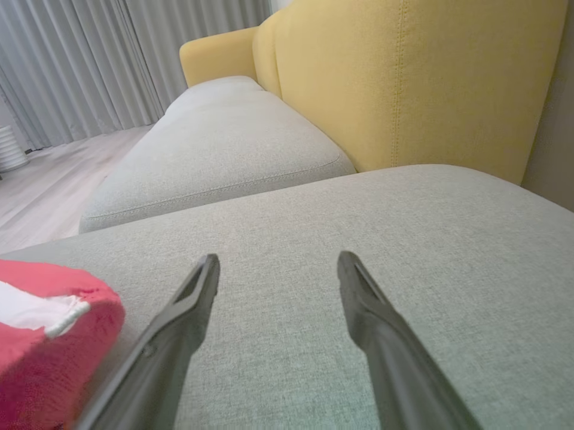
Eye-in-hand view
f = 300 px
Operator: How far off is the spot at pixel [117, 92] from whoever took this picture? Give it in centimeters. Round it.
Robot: Approximately 318 centimeters.
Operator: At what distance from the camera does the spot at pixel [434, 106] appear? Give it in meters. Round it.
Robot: Maybe 0.49 meters.
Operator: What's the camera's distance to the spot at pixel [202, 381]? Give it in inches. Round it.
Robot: About 6 inches from the camera.
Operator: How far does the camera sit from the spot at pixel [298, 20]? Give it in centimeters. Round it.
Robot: Looks like 91 centimeters.
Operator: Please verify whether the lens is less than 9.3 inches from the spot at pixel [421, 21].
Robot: no
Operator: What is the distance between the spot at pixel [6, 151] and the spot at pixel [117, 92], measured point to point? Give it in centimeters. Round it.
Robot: I get 121 centimeters.
